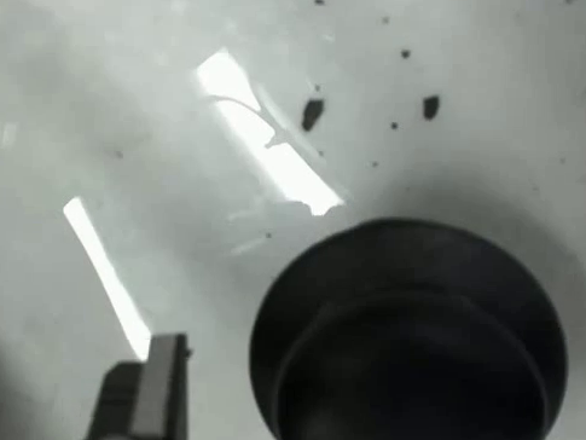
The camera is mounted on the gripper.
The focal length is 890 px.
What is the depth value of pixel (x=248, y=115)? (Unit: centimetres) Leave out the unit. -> 19.7
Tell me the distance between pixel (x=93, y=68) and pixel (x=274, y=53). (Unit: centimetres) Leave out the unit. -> 4.1
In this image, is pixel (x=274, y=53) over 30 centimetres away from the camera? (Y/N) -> N
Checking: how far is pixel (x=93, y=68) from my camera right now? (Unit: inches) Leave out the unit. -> 7.8
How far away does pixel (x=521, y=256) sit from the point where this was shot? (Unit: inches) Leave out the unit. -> 7.8
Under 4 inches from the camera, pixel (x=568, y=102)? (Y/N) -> N
